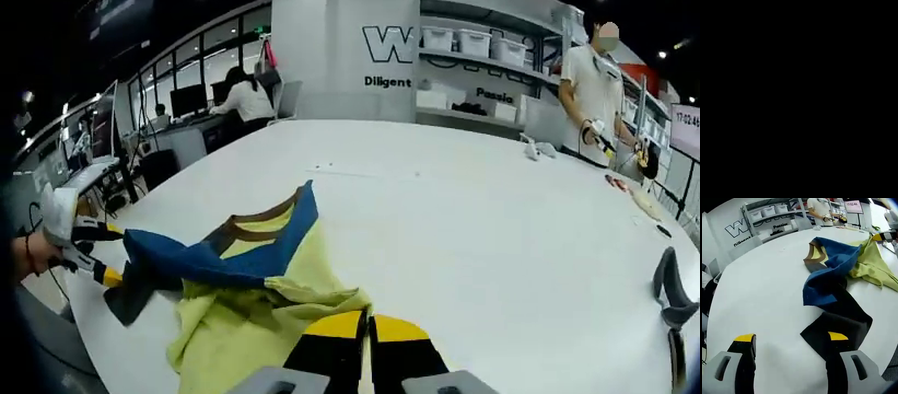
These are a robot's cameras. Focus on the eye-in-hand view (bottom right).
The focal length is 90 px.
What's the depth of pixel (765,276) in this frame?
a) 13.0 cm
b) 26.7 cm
b
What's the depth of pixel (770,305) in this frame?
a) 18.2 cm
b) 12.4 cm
a
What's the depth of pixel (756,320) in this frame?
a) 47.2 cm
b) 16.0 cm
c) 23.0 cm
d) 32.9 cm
b
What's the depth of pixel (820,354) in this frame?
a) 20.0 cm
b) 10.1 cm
b
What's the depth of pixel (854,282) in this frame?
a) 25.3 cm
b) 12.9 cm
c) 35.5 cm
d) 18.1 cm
d
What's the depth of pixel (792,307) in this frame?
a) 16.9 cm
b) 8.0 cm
a
